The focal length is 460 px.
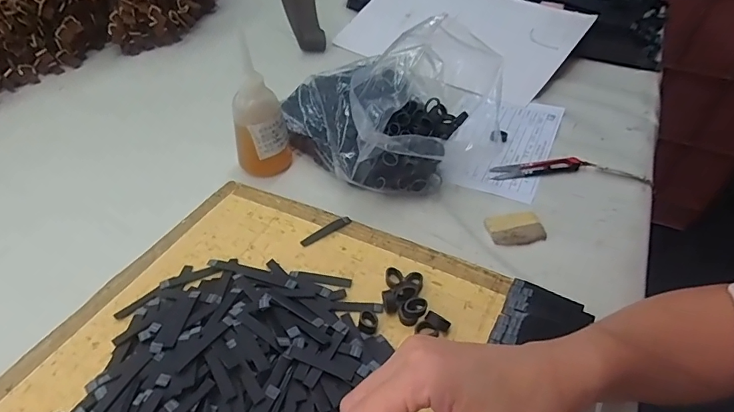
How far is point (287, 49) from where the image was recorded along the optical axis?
843 millimetres

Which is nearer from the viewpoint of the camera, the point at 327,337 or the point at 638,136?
the point at 327,337

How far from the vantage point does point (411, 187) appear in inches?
20.09

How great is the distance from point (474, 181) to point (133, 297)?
391 millimetres

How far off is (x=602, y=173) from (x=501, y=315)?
0.268 m

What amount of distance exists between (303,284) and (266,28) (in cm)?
65.8

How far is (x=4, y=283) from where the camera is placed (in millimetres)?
444

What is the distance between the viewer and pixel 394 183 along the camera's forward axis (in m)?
0.509

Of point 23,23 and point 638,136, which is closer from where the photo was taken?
point 638,136

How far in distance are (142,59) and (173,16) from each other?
97 mm

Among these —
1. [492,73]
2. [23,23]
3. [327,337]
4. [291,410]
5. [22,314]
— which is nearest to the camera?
[291,410]

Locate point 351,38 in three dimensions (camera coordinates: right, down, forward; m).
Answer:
(-0.032, -0.331, 0.916)

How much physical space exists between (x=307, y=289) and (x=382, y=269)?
0.074 metres

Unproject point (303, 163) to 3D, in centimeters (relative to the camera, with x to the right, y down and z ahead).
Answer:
(-8.2, -5.4, 58.7)

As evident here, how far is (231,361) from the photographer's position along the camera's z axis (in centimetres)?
33.8

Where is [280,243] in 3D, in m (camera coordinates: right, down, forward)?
(-0.088, 0.039, 0.459)

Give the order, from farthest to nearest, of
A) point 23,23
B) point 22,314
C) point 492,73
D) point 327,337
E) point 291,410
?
1. point 23,23
2. point 492,73
3. point 22,314
4. point 327,337
5. point 291,410

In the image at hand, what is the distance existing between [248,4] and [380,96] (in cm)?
62.1

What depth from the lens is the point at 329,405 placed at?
32.9 centimetres

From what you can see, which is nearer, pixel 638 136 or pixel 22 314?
pixel 22 314

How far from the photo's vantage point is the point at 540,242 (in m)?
0.475

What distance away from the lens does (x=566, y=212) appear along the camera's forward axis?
51.5cm

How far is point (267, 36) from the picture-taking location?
882 mm
